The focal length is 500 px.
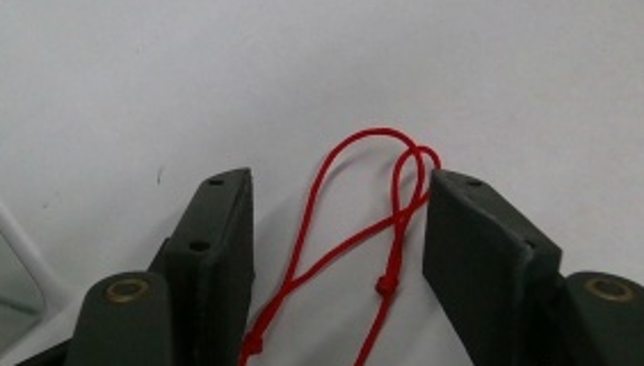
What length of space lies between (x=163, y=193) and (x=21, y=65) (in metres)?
0.05

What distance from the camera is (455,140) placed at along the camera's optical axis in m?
0.12

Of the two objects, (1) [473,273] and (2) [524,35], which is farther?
(2) [524,35]

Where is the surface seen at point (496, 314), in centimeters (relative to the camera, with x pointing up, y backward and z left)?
(-1.9, -7.3, -2.6)

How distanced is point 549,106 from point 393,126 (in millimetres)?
41

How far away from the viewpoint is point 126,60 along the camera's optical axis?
126 millimetres

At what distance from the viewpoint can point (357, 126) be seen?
12.2 cm

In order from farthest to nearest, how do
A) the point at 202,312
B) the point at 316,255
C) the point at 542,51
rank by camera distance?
the point at 542,51, the point at 316,255, the point at 202,312

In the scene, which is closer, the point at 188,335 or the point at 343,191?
the point at 188,335

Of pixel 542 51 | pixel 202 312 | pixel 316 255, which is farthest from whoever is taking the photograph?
pixel 542 51

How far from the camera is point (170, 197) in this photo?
0.369 ft

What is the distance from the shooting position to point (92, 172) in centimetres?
11.4

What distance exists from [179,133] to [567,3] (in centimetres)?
11.2

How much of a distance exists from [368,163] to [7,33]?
0.10 meters

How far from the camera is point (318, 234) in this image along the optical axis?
111 millimetres

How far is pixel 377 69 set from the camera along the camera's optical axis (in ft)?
0.42

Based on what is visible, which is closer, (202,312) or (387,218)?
(202,312)

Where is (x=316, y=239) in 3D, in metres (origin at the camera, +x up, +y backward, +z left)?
(-0.013, -0.111, 0.001)

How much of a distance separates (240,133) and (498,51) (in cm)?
7.1

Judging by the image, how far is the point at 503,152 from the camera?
122 mm

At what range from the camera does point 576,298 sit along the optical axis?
63mm

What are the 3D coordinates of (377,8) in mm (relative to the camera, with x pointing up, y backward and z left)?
(47, -137, -15)

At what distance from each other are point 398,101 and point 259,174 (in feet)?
0.13
